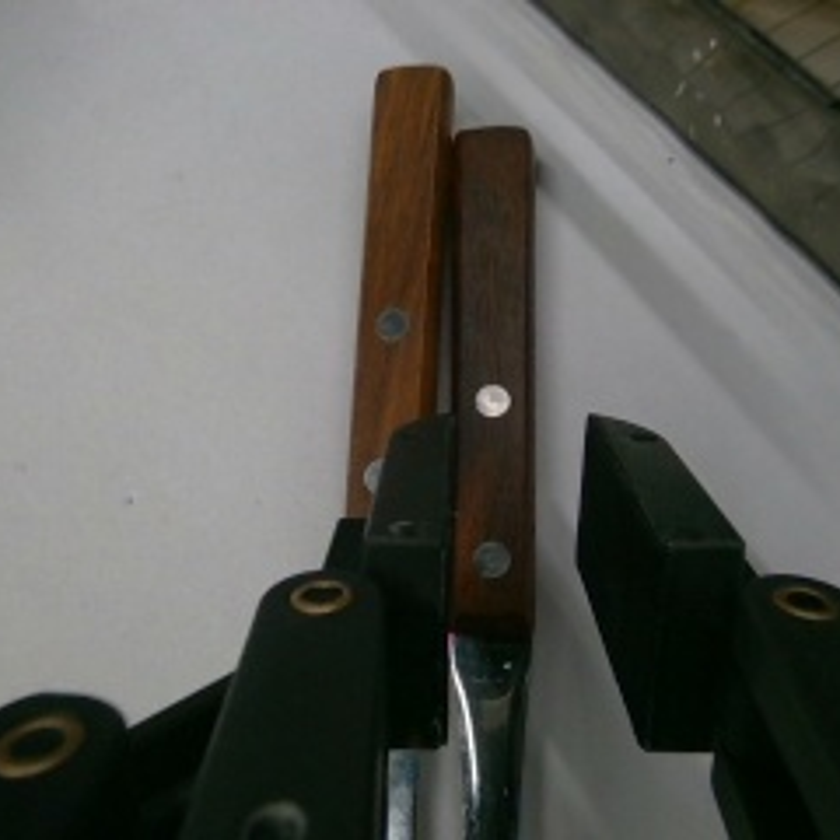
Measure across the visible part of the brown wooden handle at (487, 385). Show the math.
Actual size ≈ 1.2 cm
Opposite edges: (456, 385), (530, 385)
Size in pixels = 530 - 456 = 74 px
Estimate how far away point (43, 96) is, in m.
0.176
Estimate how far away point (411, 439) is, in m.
0.088
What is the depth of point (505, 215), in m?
0.141
